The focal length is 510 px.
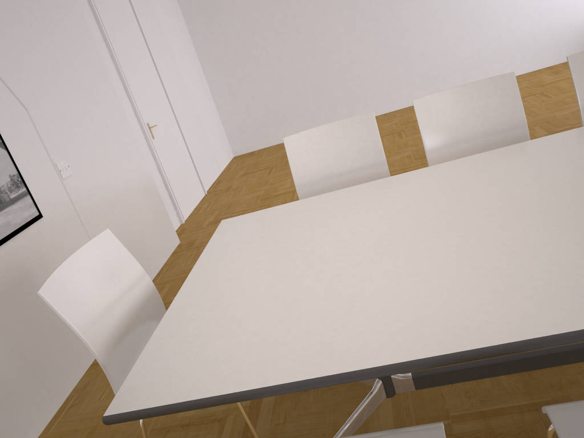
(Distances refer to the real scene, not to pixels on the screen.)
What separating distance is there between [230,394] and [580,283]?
813 millimetres

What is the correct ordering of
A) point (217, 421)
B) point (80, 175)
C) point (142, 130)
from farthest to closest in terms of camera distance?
point (142, 130)
point (80, 175)
point (217, 421)

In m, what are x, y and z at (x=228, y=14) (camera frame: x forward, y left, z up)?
(6.55, 0.82, 2.51)

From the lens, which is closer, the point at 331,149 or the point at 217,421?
the point at 217,421

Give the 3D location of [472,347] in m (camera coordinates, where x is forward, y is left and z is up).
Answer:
(1.03, -0.37, -0.28)

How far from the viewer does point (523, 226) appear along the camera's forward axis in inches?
55.8

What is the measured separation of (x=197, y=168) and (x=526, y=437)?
4698mm

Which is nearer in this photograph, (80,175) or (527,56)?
(80,175)

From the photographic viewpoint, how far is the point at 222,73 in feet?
22.4

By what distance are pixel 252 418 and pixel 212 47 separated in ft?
18.3

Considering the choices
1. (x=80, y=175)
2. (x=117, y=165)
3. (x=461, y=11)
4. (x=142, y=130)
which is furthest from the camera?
(x=461, y=11)

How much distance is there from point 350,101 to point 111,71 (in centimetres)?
336

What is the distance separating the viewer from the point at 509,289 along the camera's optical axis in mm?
1171

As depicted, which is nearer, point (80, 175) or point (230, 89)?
point (80, 175)

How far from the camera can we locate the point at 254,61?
6.73 m

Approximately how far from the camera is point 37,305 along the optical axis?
8.76ft

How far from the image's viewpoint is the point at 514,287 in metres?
1.17

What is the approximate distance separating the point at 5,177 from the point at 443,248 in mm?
2294

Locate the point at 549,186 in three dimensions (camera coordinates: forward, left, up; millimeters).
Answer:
(1599, -814, 70)

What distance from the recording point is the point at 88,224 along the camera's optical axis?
327 cm

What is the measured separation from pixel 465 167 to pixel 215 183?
4.45m

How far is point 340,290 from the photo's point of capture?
140 centimetres

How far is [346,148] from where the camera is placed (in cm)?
253
